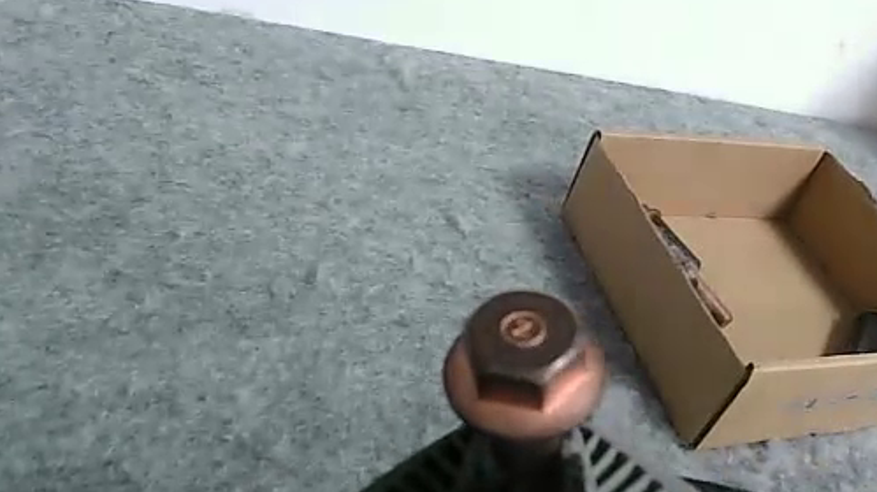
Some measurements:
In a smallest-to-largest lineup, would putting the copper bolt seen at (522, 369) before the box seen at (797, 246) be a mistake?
no

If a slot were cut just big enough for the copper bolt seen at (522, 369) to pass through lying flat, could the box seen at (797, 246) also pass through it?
no

